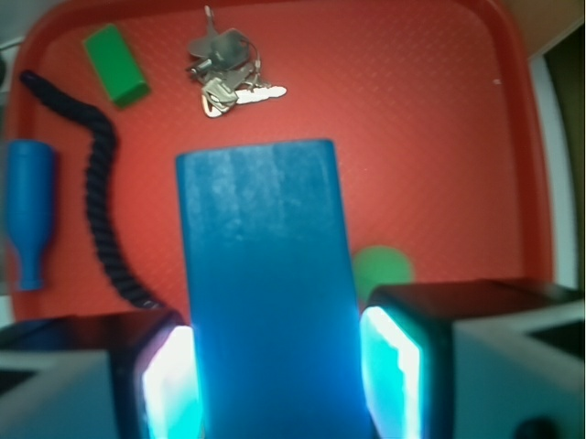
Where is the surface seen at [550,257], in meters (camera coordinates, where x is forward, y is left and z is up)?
(0.202, -0.198, -0.024)

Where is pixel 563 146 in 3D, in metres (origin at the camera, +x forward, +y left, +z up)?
(0.227, -0.238, 0.064)

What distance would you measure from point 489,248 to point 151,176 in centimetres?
26.0

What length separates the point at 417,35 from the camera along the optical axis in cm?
22.7

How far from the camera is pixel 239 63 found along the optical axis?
218 mm

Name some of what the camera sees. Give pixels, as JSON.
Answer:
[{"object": "blue block", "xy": [267, 293]}]

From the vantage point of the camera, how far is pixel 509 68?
21.6 centimetres

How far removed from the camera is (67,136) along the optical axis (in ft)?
0.74

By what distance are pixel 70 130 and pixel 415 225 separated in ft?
0.90

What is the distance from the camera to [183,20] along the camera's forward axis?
228 millimetres

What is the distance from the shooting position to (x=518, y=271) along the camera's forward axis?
219 mm

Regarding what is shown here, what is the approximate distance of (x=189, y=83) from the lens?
226 millimetres

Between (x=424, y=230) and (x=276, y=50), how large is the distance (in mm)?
176

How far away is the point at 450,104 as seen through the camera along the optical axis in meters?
0.23

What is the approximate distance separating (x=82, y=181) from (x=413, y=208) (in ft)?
0.82
